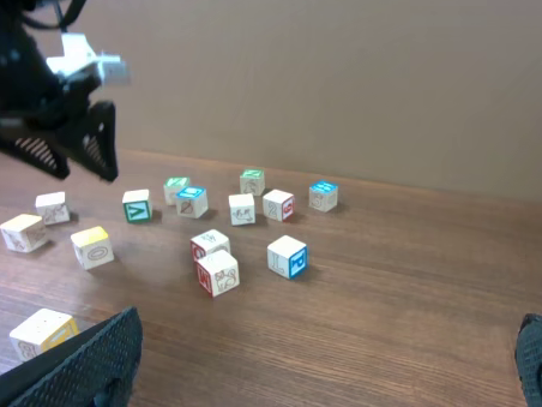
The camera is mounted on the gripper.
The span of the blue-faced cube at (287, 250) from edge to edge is 5 centimetres.
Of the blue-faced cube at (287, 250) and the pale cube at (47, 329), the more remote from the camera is the blue-faced cube.
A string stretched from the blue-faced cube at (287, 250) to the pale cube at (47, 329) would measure 21 centimetres.
